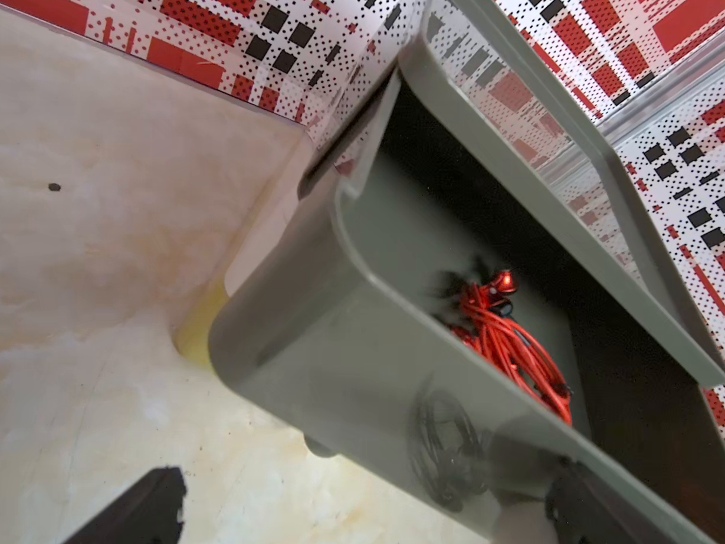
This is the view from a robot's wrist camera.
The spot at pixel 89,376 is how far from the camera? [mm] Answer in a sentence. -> The spot at pixel 89,376 appears at a camera distance of 211 mm.
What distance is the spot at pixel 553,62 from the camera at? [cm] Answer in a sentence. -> The z-distance from the camera to the spot at pixel 553,62 is 49.5 cm.
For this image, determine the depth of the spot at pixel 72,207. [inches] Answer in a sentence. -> The depth of the spot at pixel 72,207 is 9.6 in.
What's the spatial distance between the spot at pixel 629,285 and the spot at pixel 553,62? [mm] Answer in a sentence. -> As the crow flies, the spot at pixel 629,285 to the spot at pixel 553,62 is 454 mm.
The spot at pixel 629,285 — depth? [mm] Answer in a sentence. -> In camera coordinates, the spot at pixel 629,285 has a depth of 147 mm.
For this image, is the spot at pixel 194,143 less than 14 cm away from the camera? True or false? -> False
